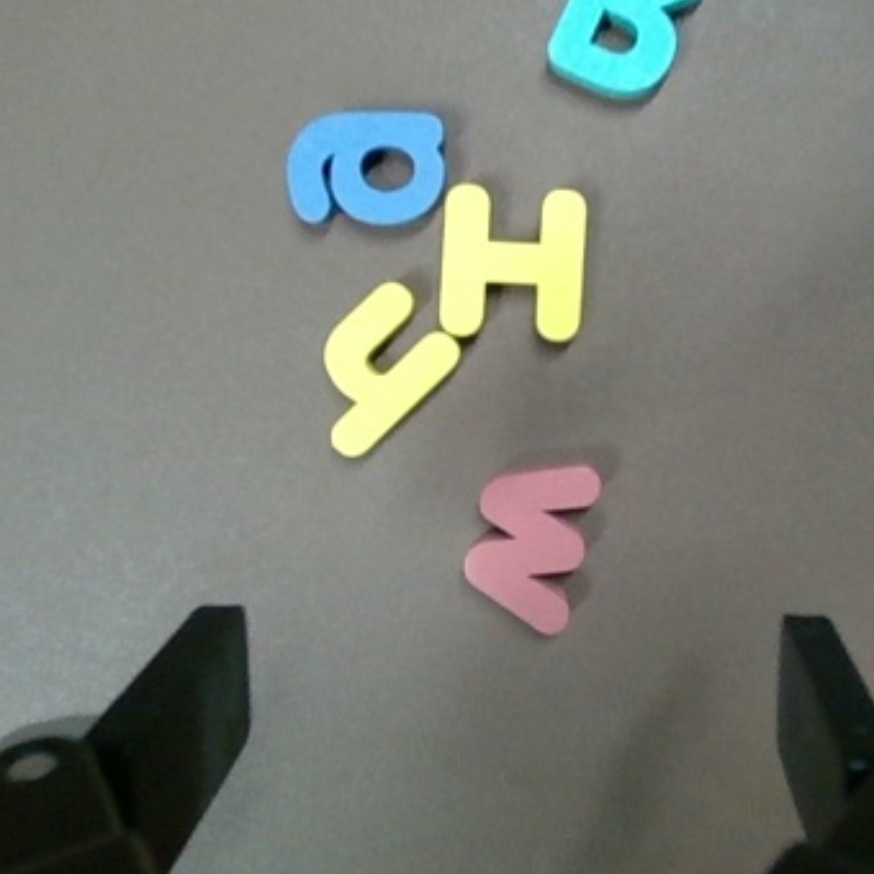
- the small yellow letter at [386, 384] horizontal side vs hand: Left.
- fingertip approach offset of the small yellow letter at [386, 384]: 0.05 m.
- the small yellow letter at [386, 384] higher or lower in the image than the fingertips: Higher.
